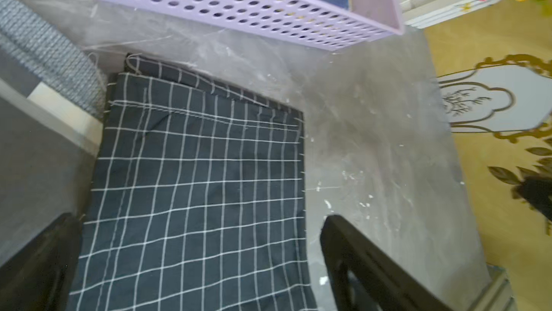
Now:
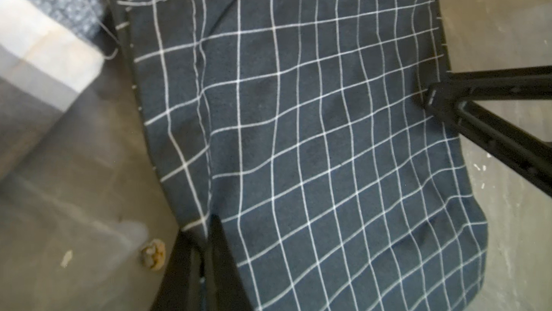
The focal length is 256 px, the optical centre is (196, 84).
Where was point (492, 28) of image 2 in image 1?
[366, 112]
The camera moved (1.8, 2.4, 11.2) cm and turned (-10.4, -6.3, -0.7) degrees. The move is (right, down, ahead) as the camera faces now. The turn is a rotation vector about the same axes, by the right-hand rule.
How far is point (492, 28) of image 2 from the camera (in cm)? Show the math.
Match in image 1: (366, 112)
Lens distortion: small
Corrected for the turn = (366, 112) rotated by (10.4, 6.3, 0.7) degrees = (409, 68)
Parallax in x = 409 - 492 = -83 px
Pixels from centre = 409 - 196 = 213 px
Depth = (focal length × move right - pixels from centre × move ahead) / parallax = (256 × 1.8 - 213 × 11.2) / (-83) = (460.8 - 2385.6) / (-83) = -1924.8 / (-83) = 23.2 cm
